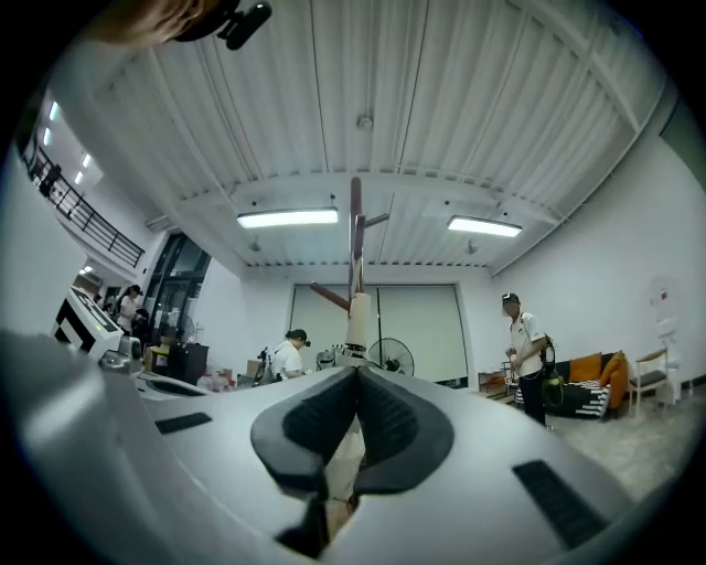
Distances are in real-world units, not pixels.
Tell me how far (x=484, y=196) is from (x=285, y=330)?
14.462 feet

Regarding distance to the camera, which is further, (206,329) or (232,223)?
(206,329)

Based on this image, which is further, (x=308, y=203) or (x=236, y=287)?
(x=236, y=287)

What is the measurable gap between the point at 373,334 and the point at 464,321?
2.239m

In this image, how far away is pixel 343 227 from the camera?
275.2 cm

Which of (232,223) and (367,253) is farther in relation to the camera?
(367,253)

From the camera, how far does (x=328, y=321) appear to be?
377.1 cm

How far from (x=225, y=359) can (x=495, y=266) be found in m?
7.157

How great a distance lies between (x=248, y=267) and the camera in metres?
4.039

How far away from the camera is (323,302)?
3.919m

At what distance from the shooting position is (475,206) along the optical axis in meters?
2.139

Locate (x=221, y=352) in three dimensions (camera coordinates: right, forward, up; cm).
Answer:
(-331.1, 332.0, -170.9)

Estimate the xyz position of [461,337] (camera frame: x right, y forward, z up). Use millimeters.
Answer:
(2609, 3542, -1294)

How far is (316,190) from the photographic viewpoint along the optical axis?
1935 mm

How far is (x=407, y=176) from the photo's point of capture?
5.930ft

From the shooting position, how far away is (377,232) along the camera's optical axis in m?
2.836

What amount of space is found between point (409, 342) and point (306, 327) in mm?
2408

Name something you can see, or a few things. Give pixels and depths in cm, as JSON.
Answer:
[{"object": "pole", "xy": [355, 236], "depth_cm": 37.8}]
